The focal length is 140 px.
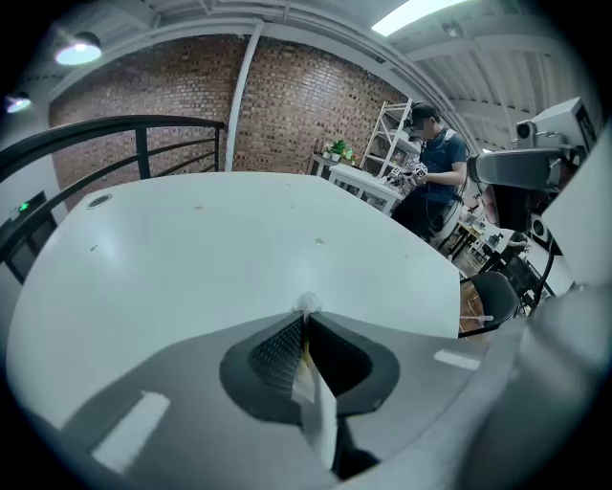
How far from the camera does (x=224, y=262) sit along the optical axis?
5.51 inches

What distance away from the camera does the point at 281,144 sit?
76.78 inches

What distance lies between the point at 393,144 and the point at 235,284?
2.454 metres

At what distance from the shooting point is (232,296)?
115 mm

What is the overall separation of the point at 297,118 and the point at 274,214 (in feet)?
7.659

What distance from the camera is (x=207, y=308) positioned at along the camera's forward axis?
3.91 inches

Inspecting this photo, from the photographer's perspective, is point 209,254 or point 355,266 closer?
point 209,254

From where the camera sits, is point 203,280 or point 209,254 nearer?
point 203,280

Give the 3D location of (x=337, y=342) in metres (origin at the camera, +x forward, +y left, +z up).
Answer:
(0.074, -0.018, -0.058)

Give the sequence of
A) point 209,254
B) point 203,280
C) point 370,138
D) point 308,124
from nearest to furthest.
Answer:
point 203,280
point 209,254
point 308,124
point 370,138

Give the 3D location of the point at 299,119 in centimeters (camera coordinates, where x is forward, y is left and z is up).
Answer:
(175.6, 9.2, 183.1)

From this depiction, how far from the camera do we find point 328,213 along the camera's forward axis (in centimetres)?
30.7

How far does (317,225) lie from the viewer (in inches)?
9.92

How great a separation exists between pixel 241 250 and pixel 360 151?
9.144 ft

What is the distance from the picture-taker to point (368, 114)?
1.801m

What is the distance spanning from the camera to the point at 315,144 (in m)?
2.027

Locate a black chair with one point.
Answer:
[492, 298]

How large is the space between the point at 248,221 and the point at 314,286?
0.456 ft

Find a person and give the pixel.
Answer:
(435, 168)
